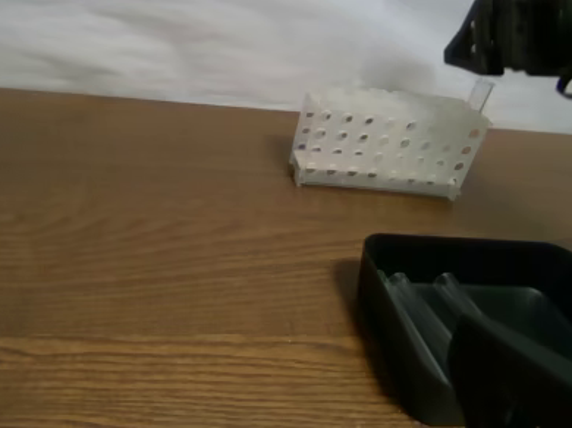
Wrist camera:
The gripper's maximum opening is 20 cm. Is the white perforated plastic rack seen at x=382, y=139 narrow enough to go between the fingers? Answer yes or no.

Yes.

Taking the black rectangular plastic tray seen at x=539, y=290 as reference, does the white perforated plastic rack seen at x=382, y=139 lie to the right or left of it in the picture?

left

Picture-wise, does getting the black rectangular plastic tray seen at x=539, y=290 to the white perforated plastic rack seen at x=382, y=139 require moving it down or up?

up

